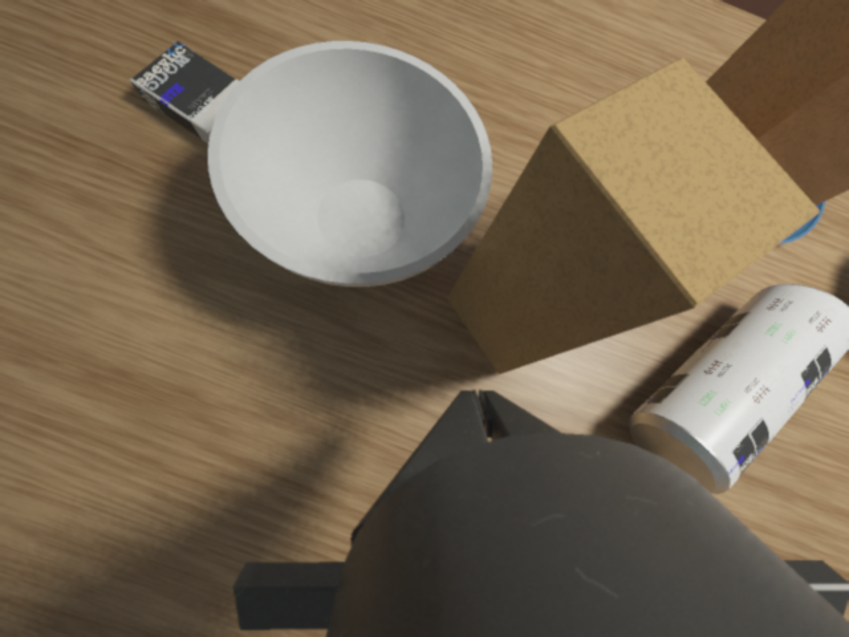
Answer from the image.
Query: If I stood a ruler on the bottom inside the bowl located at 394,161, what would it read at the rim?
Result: 2.5 inches
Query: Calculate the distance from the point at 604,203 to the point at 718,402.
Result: 6.2 inches
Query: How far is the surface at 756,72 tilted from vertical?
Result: 0°
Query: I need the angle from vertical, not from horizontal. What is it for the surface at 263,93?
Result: 13°
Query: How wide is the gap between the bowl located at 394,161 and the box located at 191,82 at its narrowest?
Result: 2.0 inches
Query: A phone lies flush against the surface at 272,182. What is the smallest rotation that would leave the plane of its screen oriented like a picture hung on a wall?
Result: 32°
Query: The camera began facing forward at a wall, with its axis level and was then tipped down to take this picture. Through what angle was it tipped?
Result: 74°
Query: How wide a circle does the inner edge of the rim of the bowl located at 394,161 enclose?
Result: 4.9 inches
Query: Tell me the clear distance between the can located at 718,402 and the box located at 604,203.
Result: 2.3 inches
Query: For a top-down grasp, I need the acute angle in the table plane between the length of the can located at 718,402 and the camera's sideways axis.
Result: 38°
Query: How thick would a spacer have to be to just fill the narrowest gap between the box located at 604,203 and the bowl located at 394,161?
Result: 0.3 inches
